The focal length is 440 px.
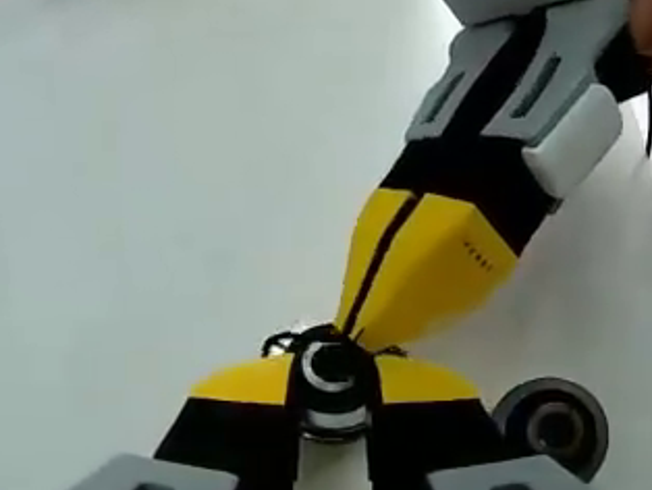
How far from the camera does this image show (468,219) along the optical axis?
108 mm

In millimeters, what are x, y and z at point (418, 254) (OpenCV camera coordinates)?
(24, 3, 114)

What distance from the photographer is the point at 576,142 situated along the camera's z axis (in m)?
0.100

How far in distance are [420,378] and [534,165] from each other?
6.2 cm

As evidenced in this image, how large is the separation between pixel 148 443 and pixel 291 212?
12.1 cm

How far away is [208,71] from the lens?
0.303 meters

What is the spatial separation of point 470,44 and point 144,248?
169mm

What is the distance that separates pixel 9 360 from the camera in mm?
149

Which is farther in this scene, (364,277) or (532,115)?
(364,277)

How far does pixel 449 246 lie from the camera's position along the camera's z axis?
111 millimetres

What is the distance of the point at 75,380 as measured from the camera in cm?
14.6

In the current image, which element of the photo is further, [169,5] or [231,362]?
[169,5]

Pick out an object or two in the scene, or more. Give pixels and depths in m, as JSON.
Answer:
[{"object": "held wheel", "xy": [333, 389], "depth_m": 0.125}]

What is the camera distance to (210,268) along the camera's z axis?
18.4 cm

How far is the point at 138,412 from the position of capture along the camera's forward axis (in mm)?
141

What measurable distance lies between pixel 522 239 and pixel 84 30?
0.482 metres

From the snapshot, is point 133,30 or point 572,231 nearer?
point 572,231

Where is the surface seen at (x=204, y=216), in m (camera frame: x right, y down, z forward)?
(-0.058, -0.012, 0.204)
